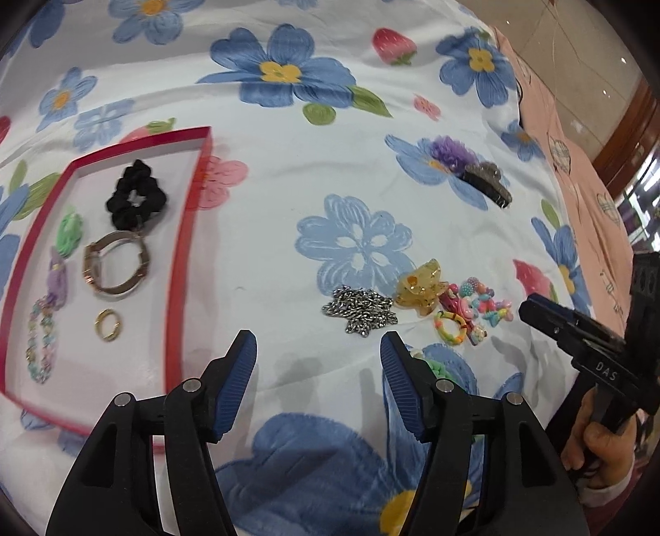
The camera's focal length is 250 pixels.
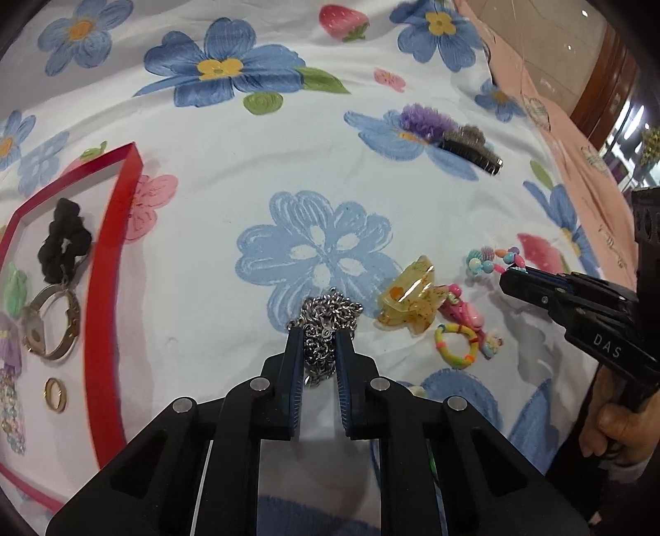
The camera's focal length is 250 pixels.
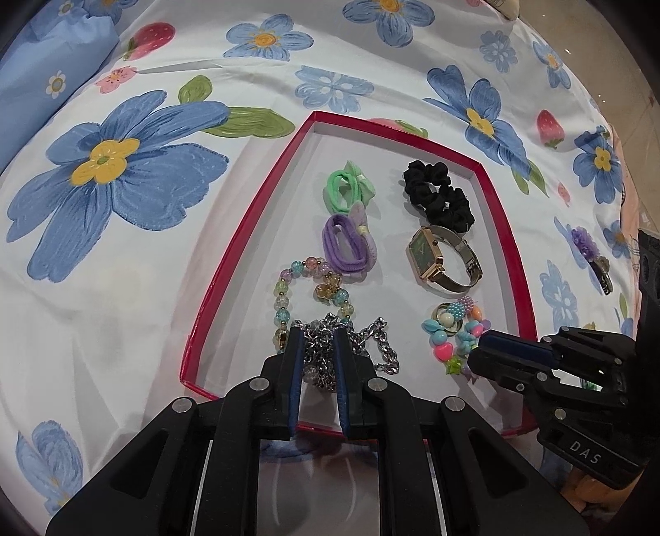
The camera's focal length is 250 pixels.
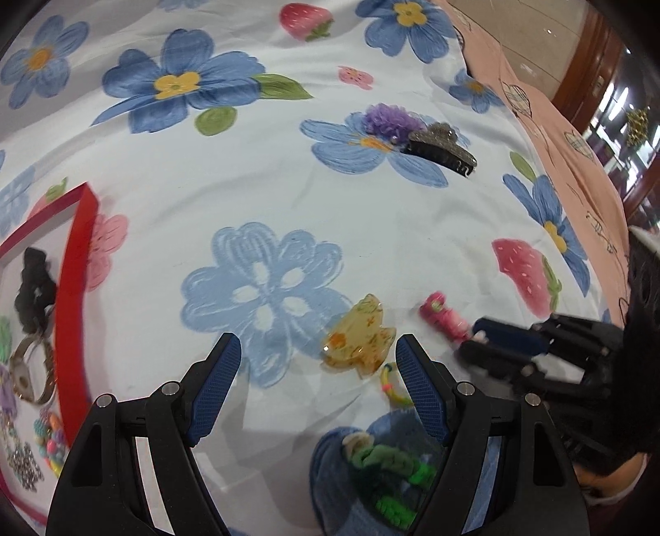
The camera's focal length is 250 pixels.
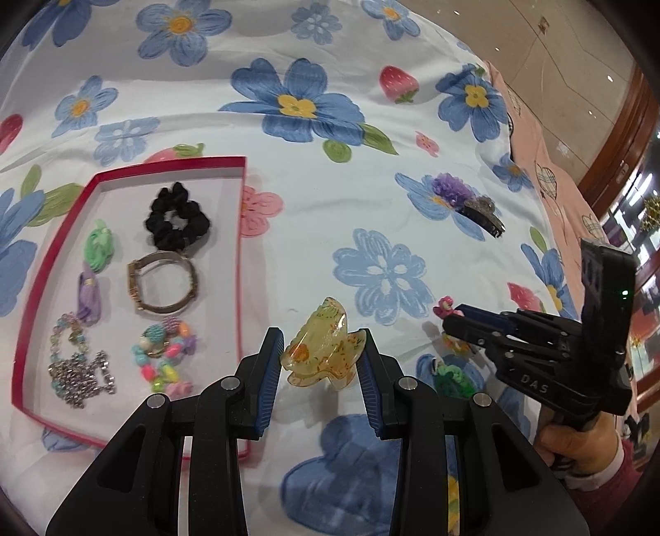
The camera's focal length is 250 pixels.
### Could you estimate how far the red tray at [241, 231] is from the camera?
approximately 23.2 centimeters

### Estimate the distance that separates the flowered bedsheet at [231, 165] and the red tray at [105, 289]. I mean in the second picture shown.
approximately 13.7 centimeters

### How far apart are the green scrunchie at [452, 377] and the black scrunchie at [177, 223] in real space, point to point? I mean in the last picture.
approximately 27.5 centimeters

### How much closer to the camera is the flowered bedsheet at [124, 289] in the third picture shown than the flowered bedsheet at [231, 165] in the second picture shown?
6.6 centimeters

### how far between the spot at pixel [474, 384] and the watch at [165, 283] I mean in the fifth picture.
approximately 28.3 centimeters

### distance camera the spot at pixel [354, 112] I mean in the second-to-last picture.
approximately 30.4 centimeters

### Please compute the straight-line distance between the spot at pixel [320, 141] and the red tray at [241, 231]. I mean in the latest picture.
approximately 22.3 centimeters

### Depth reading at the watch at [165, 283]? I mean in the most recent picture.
approximately 18.4 centimeters

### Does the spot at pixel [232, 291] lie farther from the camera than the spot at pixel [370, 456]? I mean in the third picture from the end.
yes

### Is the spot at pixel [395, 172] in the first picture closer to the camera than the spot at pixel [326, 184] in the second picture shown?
no

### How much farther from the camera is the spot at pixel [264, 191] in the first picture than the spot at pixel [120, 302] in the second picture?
9.9 centimeters

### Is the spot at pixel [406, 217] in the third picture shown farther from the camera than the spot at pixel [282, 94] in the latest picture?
no

